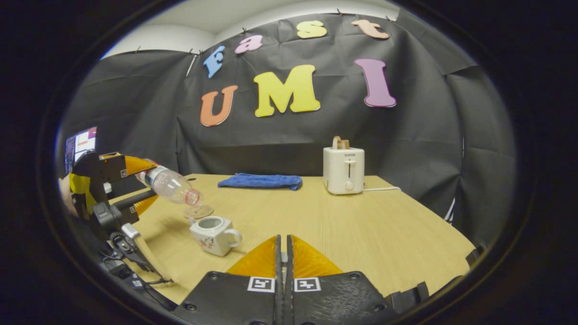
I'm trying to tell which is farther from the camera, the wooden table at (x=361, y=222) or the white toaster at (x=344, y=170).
The white toaster is farther.
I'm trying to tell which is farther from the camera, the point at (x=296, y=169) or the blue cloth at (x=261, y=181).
The point at (x=296, y=169) is farther.
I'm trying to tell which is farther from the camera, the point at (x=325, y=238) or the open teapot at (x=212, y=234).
The point at (x=325, y=238) is farther.
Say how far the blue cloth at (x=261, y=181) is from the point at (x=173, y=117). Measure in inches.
I'd say 41.3 in.
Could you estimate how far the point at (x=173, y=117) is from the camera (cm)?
Its depth is about 94.1 cm.
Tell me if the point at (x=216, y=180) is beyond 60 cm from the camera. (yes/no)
Yes.
